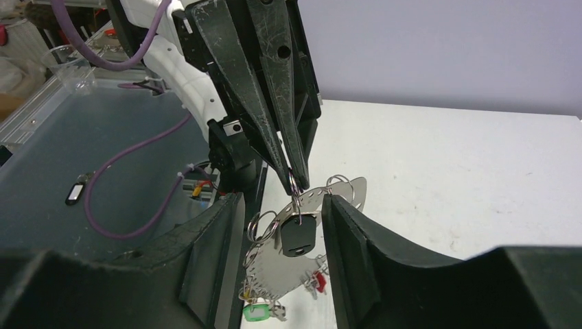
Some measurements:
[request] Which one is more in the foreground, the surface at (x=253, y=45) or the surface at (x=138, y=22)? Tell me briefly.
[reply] Should be the surface at (x=253, y=45).
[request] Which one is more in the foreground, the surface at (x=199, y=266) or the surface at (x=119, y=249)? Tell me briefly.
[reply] Should be the surface at (x=199, y=266).
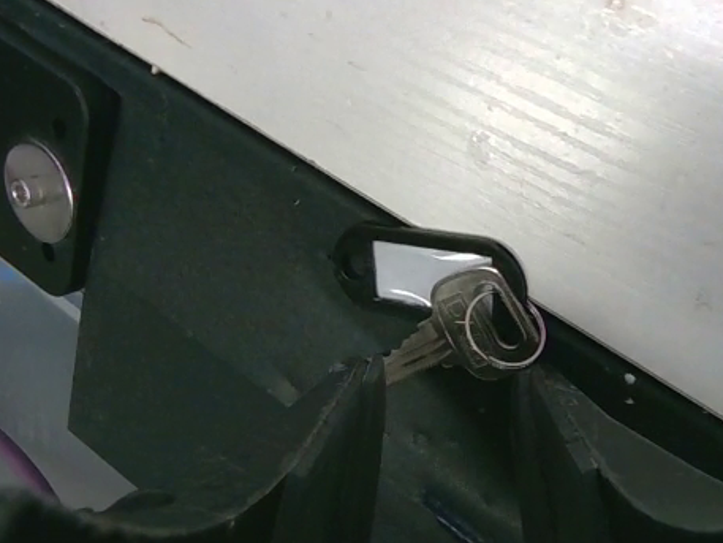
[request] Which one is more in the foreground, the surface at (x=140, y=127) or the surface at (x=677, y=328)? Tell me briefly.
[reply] Should be the surface at (x=677, y=328).
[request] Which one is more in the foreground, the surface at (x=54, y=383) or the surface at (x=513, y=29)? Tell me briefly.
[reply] Should be the surface at (x=513, y=29).
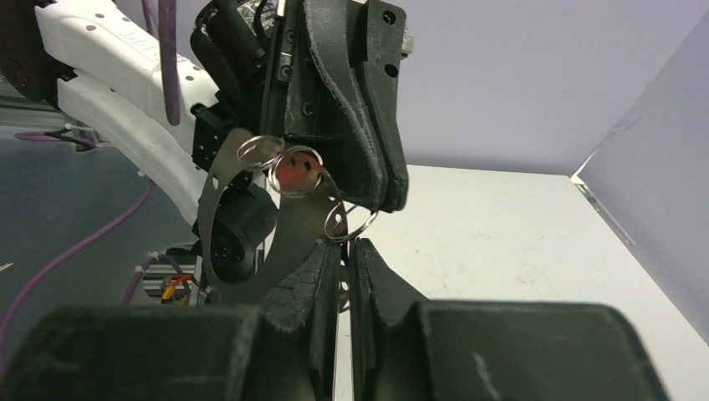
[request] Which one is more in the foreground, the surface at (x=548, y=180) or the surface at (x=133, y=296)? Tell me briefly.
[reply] Should be the surface at (x=133, y=296).
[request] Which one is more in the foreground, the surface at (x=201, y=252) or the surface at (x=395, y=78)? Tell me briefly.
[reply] Should be the surface at (x=395, y=78).
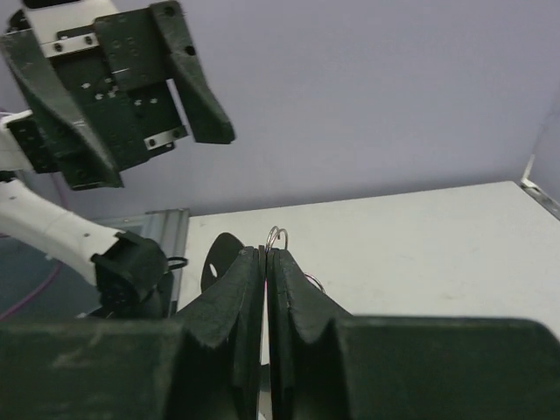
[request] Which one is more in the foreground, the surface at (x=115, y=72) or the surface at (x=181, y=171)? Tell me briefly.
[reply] Should be the surface at (x=115, y=72).
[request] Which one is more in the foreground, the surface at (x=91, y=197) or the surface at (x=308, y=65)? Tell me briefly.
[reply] Should be the surface at (x=308, y=65).
